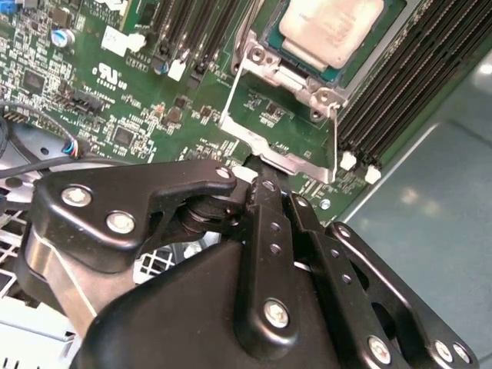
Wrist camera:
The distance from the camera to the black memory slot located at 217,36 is one hundred sixty-five millimetres.
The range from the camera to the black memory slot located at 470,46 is one hundred sixty-eight millimetres.
